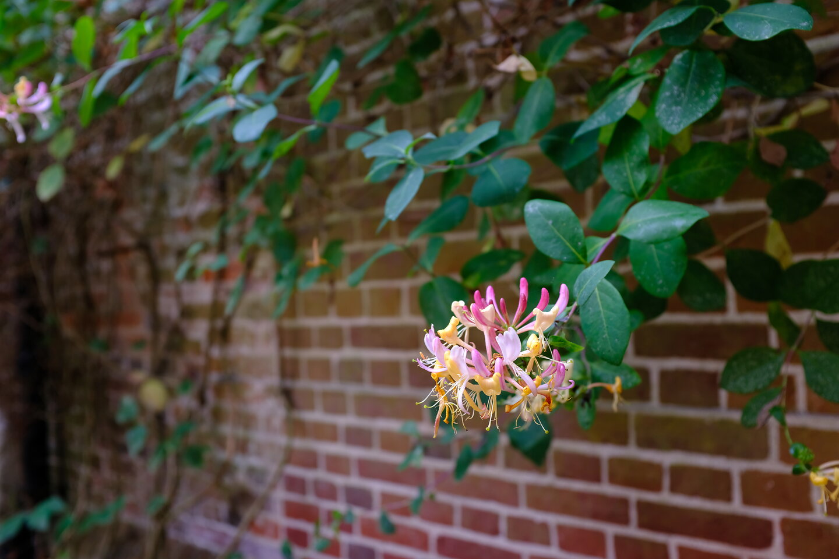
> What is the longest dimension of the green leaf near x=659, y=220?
5.5 centimeters
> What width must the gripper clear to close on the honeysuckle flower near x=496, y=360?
8.5 centimeters
